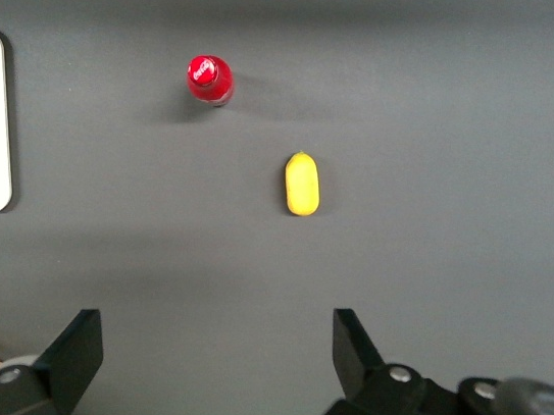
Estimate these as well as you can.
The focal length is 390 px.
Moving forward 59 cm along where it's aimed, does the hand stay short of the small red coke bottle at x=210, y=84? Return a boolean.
False

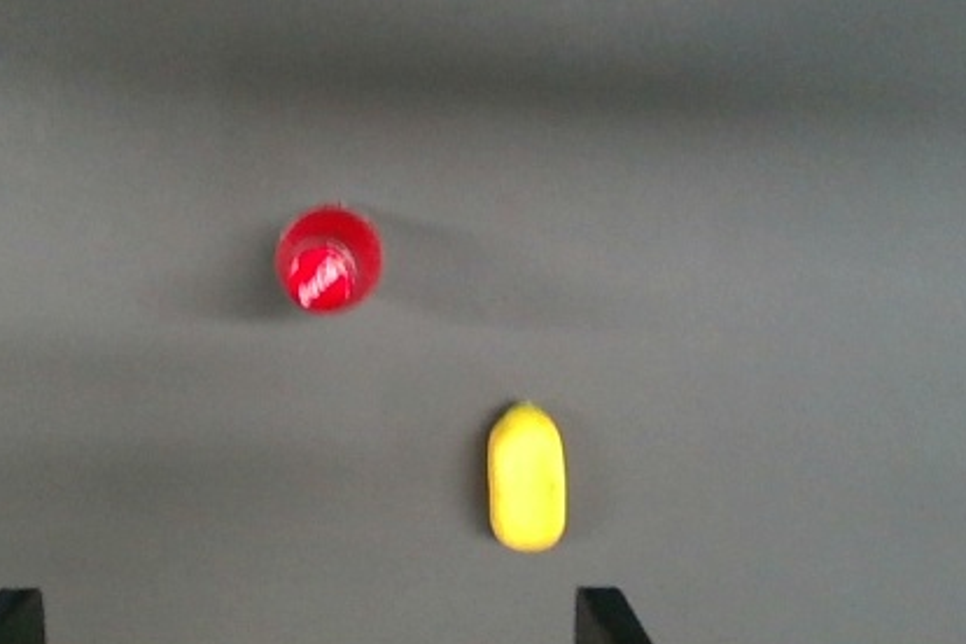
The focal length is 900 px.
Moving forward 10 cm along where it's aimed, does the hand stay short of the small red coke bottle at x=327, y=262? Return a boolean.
True

